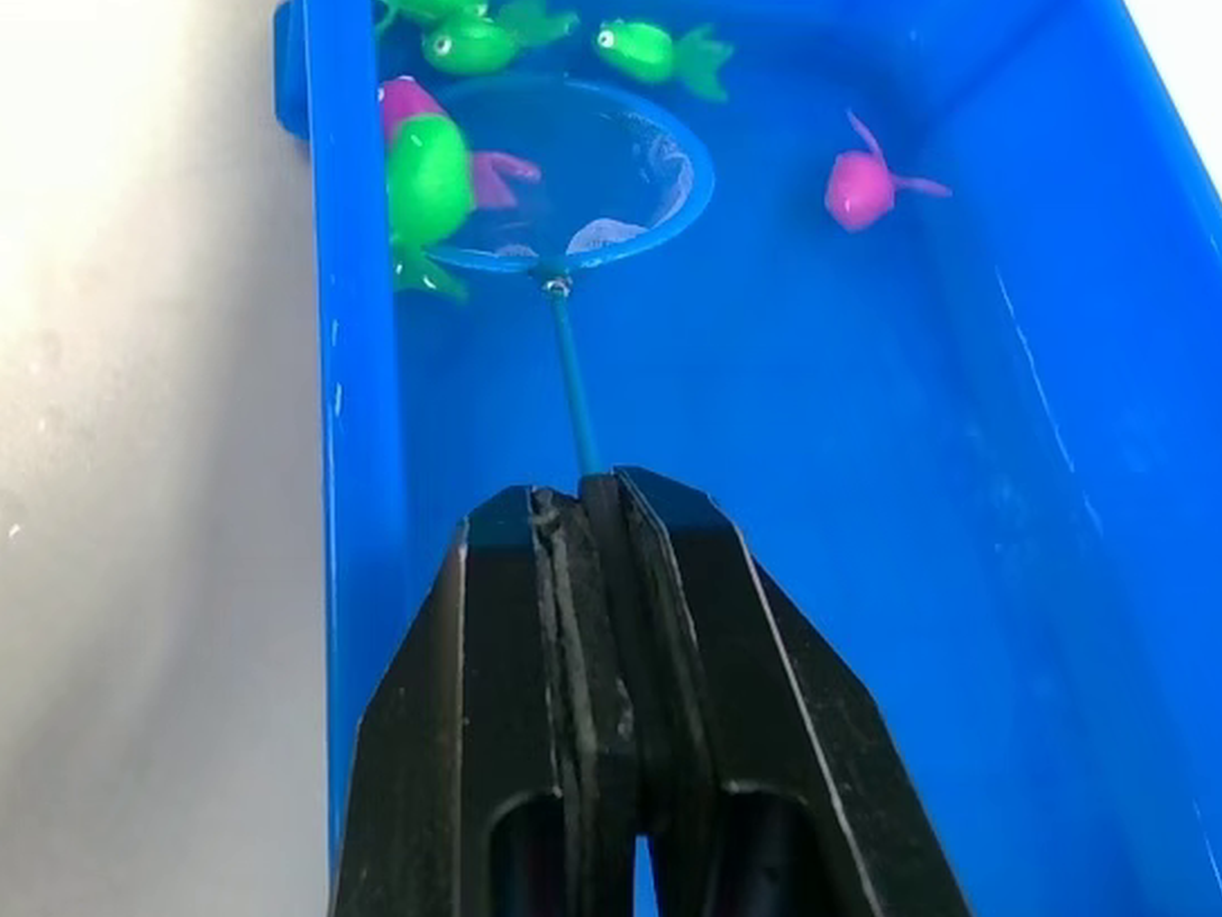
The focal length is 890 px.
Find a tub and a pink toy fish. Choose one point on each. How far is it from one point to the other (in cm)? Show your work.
Tub: at (964, 414), depth ≈ 22.8 cm
Pink toy fish: at (865, 187), depth ≈ 23.1 cm
Gap across the image ≈ 6.5 cm
Depth gap = 23.1 - 22.8 = 0.3 cm
Total distance = sqrt(gap across the image^2 + depth gap^2) = sqrt(6.5^2 + 0.3^2) = 6.5 cm
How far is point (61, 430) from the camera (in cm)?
18.2
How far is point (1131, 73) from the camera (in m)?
0.21
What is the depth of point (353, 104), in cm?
14.0
